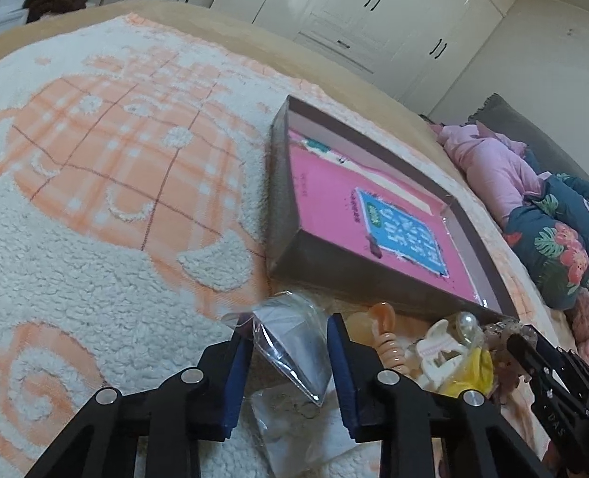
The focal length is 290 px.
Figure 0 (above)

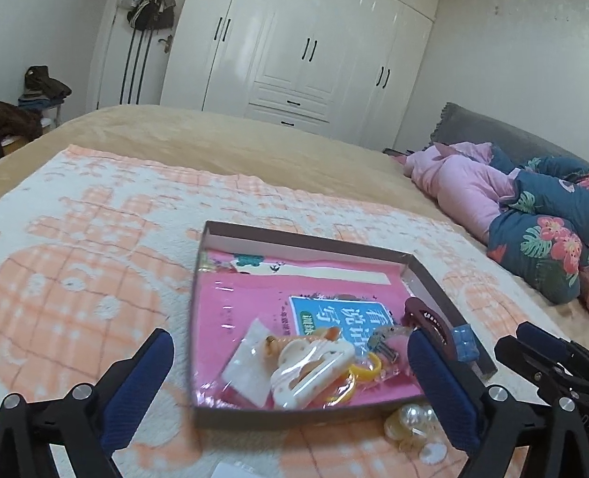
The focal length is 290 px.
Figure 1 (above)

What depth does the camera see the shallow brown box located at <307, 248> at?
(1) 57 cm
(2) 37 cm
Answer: 2
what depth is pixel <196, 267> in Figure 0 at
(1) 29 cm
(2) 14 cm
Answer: 2
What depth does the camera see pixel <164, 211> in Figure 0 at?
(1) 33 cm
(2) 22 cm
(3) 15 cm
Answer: 3
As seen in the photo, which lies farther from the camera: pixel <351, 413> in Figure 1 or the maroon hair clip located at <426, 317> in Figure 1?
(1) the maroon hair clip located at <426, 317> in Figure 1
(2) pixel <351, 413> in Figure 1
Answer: 1
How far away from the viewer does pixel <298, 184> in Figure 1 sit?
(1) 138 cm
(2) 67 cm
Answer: 2
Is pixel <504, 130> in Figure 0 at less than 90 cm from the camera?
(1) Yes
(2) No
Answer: 2
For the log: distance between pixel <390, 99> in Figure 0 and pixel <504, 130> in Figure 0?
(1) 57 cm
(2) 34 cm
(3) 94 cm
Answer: 3
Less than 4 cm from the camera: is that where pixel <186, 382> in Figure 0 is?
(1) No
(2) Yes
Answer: 1
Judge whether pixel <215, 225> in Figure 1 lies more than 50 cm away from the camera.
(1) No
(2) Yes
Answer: 1
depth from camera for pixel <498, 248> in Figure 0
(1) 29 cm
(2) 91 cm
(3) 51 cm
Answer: 3
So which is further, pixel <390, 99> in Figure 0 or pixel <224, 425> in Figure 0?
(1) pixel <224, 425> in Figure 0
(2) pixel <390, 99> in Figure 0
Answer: 2
